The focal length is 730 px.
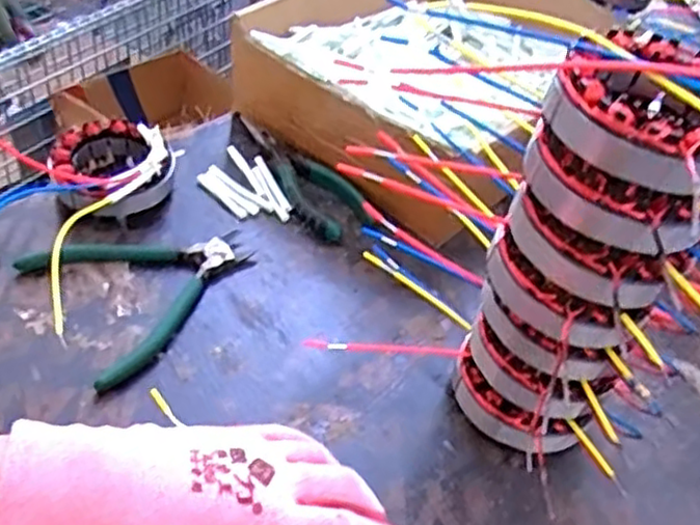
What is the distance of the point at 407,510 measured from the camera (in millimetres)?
401

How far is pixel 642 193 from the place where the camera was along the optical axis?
0.303 metres

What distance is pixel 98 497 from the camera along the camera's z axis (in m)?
0.274

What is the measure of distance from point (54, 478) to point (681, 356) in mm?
422

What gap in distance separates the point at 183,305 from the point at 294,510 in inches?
7.90

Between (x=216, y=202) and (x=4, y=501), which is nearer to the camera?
(x=4, y=501)

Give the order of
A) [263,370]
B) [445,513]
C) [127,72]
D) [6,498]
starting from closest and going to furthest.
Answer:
[6,498]
[445,513]
[263,370]
[127,72]

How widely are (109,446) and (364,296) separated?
0.246 meters

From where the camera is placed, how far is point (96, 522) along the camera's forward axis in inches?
10.77

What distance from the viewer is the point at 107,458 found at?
0.944 ft

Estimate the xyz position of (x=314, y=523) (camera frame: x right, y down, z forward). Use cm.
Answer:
(-1.5, 11.2, 31.4)

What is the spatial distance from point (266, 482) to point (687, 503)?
0.260 metres

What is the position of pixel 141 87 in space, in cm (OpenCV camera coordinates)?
(-34.0, -28.5, 118.4)

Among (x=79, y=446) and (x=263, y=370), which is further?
(x=263, y=370)

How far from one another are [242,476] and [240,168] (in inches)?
12.76

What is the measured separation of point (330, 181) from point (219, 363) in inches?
7.66

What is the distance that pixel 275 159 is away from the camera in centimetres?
59.1

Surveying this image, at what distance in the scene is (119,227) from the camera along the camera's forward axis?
0.523m

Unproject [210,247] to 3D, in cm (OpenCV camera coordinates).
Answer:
(-9.7, -1.0, 50.5)

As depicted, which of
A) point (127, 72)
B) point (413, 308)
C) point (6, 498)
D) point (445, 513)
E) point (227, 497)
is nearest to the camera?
point (6, 498)

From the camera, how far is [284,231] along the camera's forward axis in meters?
0.542

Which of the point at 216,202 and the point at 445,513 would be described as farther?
the point at 216,202

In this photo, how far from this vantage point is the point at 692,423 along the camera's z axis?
1.540 ft
